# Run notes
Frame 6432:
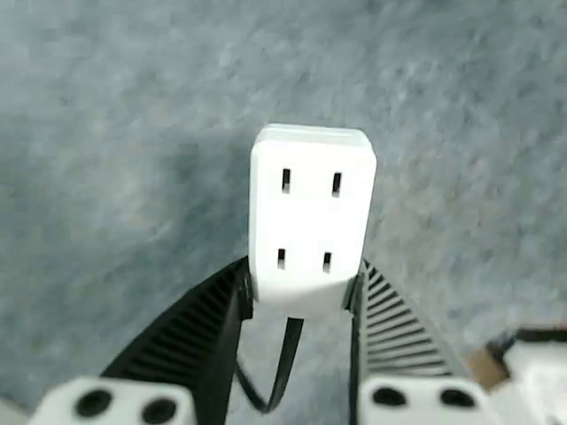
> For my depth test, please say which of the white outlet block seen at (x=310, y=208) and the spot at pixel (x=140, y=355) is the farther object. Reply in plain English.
Probably the white outlet block seen at (x=310, y=208).
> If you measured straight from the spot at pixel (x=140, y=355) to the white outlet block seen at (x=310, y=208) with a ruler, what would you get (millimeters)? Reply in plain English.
I'd say 55 mm.
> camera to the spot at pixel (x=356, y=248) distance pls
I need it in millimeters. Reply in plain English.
Around 113 mm.
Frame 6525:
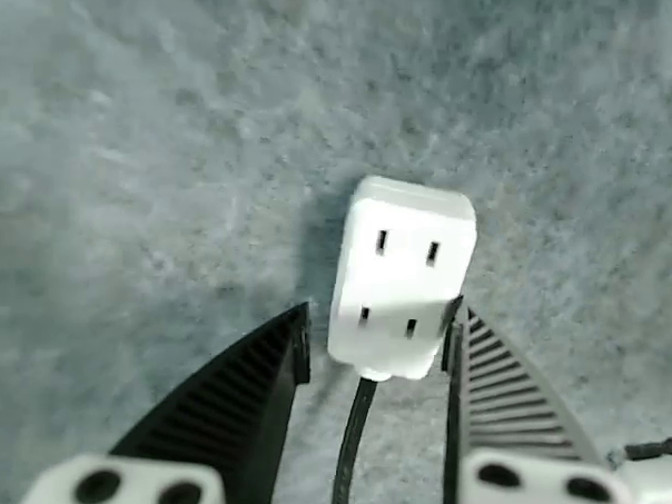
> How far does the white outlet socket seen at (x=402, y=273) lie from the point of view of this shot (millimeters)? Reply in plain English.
120 mm.
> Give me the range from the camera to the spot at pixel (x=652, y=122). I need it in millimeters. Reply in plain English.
125 mm from the camera.
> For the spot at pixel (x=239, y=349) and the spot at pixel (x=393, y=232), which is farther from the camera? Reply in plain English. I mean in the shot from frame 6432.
The spot at pixel (x=239, y=349) lies farther out.
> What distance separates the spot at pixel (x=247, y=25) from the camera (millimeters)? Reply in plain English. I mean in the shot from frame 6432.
It's about 133 mm away.
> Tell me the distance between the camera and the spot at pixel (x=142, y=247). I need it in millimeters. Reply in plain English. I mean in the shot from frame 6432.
I'd estimate 173 mm.
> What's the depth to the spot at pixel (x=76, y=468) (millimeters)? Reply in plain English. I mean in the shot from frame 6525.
About 72 mm from the camera.
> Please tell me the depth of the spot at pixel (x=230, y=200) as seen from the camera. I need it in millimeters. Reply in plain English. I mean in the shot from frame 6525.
Roughly 127 mm from the viewpoint.
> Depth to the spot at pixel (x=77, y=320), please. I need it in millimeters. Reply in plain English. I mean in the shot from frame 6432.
Roughly 192 mm.
